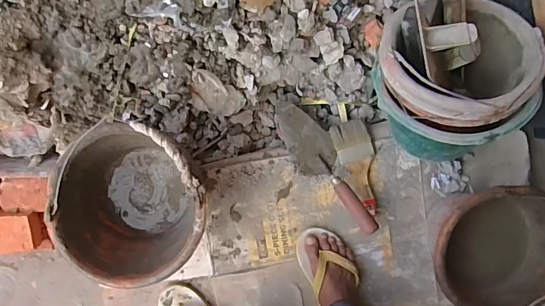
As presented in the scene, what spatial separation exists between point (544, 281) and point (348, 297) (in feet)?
1.167

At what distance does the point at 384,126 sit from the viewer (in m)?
0.872

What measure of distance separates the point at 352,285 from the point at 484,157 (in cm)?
38.1

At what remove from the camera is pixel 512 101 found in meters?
0.606

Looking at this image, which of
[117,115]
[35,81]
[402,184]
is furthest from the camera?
[402,184]

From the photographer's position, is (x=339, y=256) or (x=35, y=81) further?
(x=339, y=256)

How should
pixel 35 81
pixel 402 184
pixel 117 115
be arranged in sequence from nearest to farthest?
pixel 35 81 → pixel 117 115 → pixel 402 184

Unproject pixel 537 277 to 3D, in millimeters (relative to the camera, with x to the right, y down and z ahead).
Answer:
(485, 228, 770)

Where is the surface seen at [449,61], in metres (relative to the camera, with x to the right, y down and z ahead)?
(0.284, -0.148, 0.675)

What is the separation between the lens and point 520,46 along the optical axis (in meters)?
0.700

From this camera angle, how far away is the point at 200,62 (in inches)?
28.76

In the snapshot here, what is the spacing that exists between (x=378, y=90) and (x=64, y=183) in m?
0.529

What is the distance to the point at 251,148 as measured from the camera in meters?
0.886

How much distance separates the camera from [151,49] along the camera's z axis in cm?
70.4

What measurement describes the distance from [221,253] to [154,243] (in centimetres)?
14.8

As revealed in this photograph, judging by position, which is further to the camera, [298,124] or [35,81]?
[298,124]

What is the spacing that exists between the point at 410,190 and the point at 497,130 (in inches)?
10.32

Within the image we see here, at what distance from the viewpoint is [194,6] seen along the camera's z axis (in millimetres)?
649

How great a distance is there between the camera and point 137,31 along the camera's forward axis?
693 millimetres

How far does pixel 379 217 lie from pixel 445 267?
180mm

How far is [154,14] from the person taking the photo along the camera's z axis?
2.177 ft

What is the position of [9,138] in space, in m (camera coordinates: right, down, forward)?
(-0.473, -0.027, 0.757)

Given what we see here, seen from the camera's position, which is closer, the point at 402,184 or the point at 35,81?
the point at 35,81
